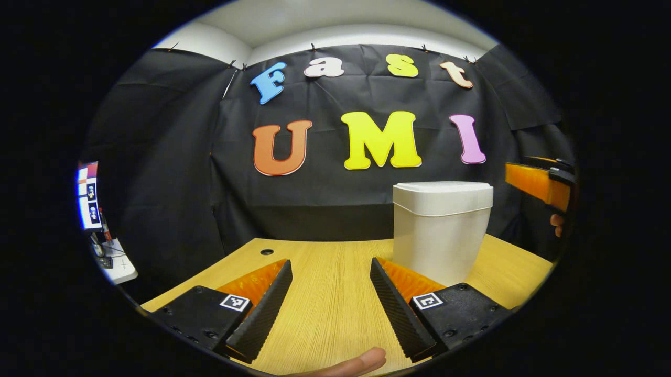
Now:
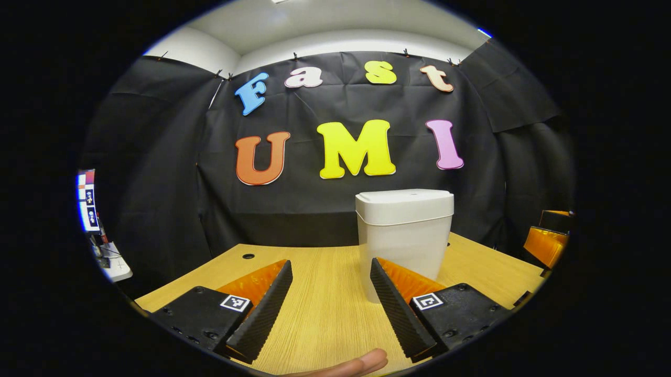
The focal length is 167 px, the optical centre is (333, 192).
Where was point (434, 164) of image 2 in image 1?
[458, 158]
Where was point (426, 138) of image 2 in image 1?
[450, 132]
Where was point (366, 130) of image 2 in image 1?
[391, 120]
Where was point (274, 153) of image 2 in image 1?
[296, 142]
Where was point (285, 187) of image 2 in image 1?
[307, 178]
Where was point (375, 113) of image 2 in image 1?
[400, 105]
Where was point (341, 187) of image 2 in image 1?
[366, 179]
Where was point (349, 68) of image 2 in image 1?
[371, 60]
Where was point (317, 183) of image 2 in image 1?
[341, 173]
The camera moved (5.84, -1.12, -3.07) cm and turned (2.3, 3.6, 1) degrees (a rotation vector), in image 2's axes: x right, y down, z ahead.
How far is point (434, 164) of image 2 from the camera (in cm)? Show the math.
Same point in image 1: (458, 158)
Lens distortion: too large to triangulate
Depth by eye ≈ 65.0 cm
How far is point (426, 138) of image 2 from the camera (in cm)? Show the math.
Same point in image 1: (450, 132)
Lens distortion: too large to triangulate
Depth by eye ≈ 65.9 cm
